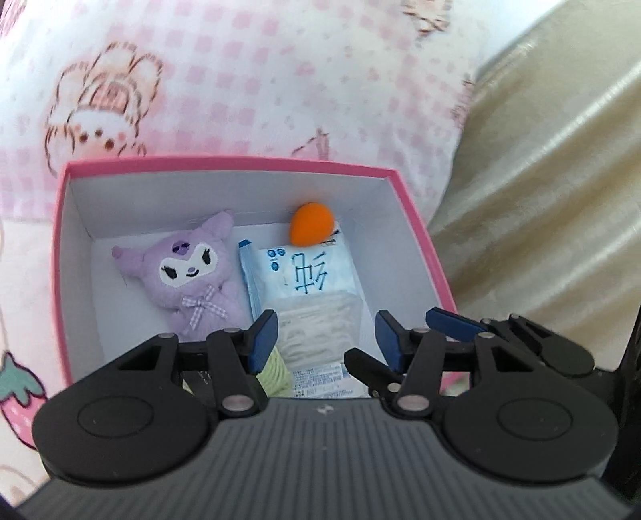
How much is the distance from the orange sponge at [311, 224] to the pink box at [224, 165]? Tell me briefly. Answer: About 4.2 in.
In the real world, how wide is the orange sponge? Answer in a sentence. Answer: It measures about 1.7 in.
How far back from the lens is the blue wipes pack? Answer in a sentence. Answer: It's roughly 11.3 in from the lens.
What's the distance to the purple plush from the camera position? Tell me briefly. Answer: 8.3 in or so.
Which lies at a shorter distance from the camera: the orange sponge or the pink box? Tell me briefly. Answer: the pink box
